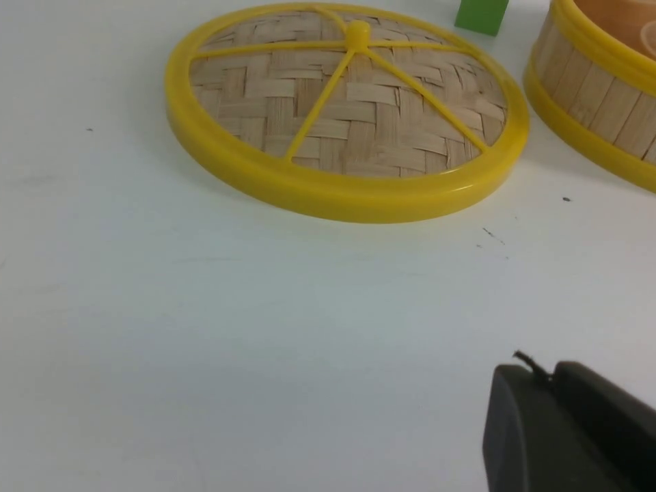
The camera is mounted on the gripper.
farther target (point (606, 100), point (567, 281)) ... point (606, 100)
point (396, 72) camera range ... 0.35 meters
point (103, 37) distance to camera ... 0.40 meters
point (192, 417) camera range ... 0.22 meters
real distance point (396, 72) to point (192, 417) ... 0.22 meters
